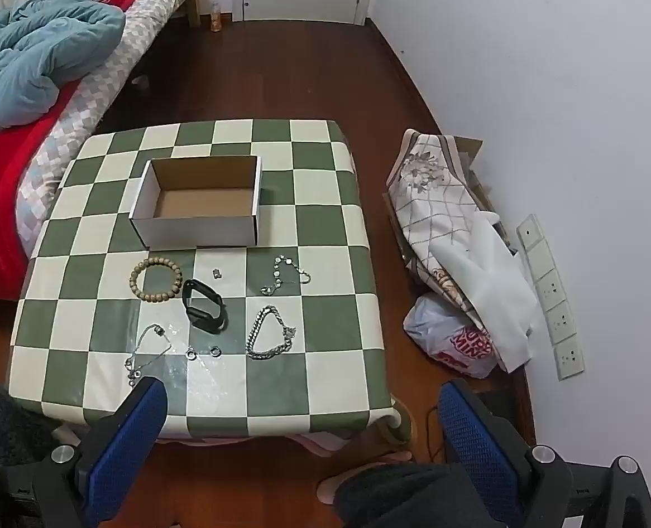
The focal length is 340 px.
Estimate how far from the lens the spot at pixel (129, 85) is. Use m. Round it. 1.44 m.
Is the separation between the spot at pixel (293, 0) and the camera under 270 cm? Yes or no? Yes.
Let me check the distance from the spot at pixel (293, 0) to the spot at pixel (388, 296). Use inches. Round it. 85 in.
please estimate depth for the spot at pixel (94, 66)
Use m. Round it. 0.69 m.
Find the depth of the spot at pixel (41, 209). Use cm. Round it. 50 cm.
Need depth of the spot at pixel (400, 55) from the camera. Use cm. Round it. 167 cm.
